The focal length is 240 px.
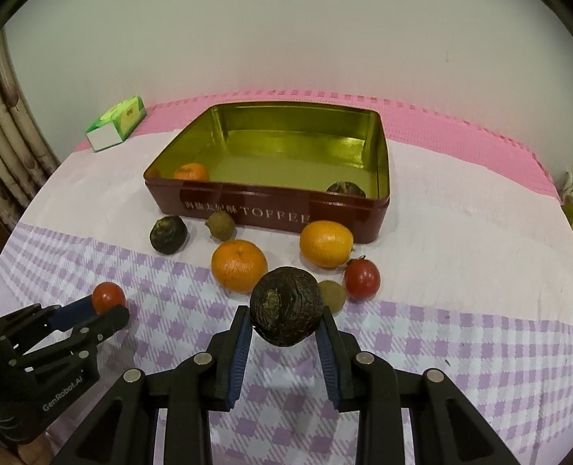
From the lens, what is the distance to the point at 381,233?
0.207 meters

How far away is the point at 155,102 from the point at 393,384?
2.283 feet

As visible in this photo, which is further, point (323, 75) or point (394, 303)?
point (323, 75)

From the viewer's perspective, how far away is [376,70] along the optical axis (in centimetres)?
35.4

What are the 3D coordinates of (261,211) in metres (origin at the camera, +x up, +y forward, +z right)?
(0.018, 0.201, -0.021)

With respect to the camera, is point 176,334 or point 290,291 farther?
point 176,334

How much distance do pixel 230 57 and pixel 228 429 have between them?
57.4 cm

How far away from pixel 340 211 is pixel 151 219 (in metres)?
0.201

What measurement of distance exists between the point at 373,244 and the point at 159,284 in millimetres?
193

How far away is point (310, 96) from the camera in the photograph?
40.8 centimetres

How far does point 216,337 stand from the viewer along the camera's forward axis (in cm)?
8.9

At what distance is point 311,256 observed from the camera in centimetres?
17.6

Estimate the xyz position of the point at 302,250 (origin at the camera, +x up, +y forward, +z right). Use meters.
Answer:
(-0.014, 0.181, 0.012)

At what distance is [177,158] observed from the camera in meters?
0.265

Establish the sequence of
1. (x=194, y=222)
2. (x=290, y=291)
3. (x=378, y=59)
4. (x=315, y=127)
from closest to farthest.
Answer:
(x=290, y=291) → (x=194, y=222) → (x=315, y=127) → (x=378, y=59)

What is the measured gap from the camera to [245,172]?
0.897ft

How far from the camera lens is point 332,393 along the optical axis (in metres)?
0.068
